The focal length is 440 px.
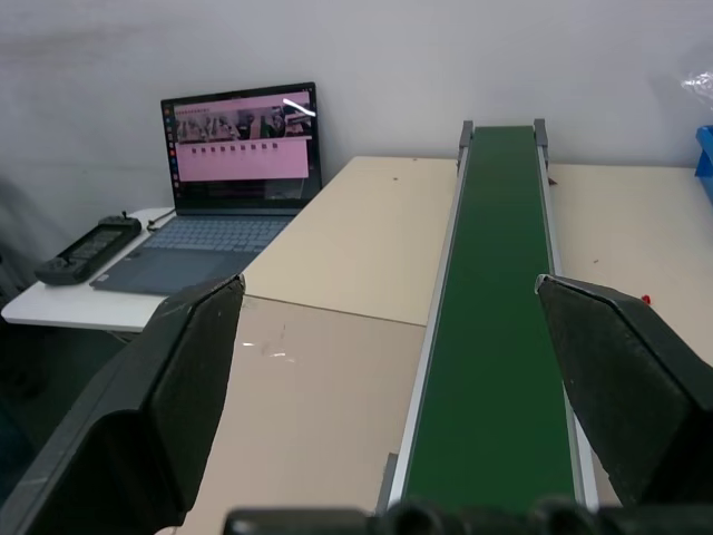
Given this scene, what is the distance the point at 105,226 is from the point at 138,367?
95.6 cm

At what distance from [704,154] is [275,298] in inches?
20.83

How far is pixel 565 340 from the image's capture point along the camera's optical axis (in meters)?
0.09

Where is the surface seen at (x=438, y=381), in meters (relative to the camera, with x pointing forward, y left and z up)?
(0.262, -0.050, -0.067)

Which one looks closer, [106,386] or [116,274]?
[106,386]

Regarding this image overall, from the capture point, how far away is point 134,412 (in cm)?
5.9

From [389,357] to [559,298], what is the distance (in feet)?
0.96

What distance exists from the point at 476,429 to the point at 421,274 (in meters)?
0.24

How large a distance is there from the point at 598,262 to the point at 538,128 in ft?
0.71

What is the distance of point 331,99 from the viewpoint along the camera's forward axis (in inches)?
28.55

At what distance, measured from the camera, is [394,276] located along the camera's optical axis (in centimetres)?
46.6

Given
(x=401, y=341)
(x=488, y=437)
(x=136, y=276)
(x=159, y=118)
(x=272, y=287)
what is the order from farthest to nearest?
1. (x=159, y=118)
2. (x=136, y=276)
3. (x=272, y=287)
4. (x=401, y=341)
5. (x=488, y=437)

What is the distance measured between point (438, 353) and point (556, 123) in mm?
471

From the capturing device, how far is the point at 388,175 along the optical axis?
672 millimetres

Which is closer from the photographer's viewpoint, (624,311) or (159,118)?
(624,311)

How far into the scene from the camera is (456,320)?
304 millimetres

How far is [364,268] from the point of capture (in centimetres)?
48.7

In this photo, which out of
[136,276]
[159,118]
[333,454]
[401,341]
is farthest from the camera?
[159,118]

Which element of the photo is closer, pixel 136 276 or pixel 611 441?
pixel 611 441

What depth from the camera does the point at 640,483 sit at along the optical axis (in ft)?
0.23

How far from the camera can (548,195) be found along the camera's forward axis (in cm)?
43.7

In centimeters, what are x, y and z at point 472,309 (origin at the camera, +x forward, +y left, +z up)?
(31.3, -8.4, -2.8)

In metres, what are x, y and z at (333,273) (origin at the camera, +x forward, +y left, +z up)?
(0.488, 0.024, -0.004)
